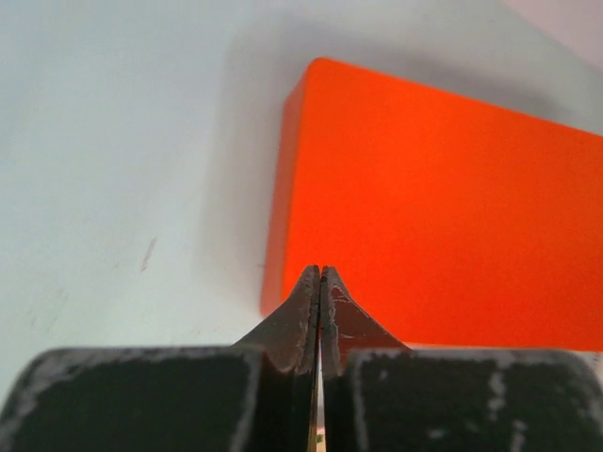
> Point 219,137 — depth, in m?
It's about 0.330 m away.
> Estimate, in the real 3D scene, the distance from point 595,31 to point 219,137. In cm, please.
Around 43.4 cm, point to point.
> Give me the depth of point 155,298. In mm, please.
That's 303 mm.
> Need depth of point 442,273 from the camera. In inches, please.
Around 11.7 in.
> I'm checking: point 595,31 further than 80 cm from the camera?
no
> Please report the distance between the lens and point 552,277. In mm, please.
About 330 mm from the camera.
